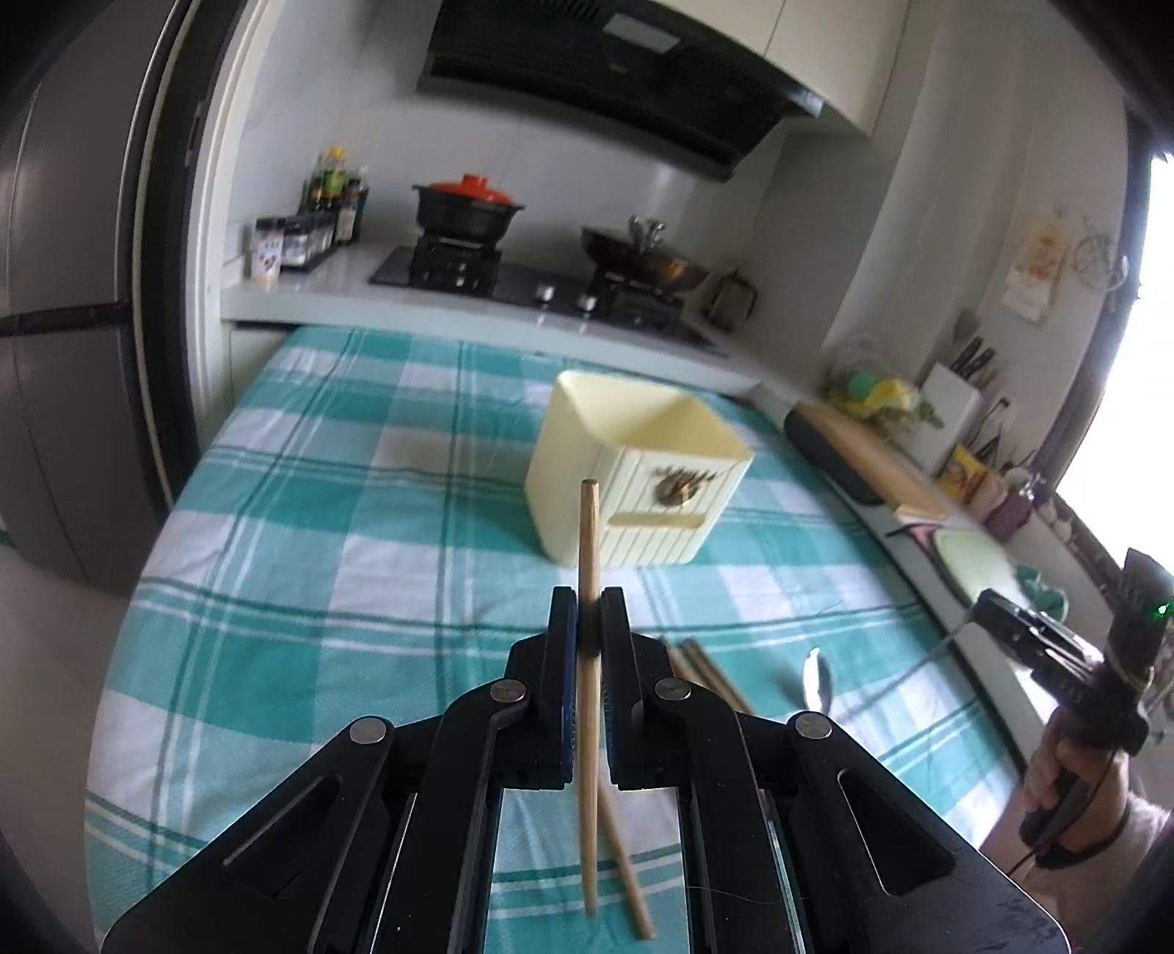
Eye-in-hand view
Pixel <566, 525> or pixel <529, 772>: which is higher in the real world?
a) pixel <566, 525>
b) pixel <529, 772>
b
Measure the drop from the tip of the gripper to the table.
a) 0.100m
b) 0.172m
b
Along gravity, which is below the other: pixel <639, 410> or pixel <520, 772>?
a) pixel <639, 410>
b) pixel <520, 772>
a
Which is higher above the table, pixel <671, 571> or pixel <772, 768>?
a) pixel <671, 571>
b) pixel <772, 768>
b
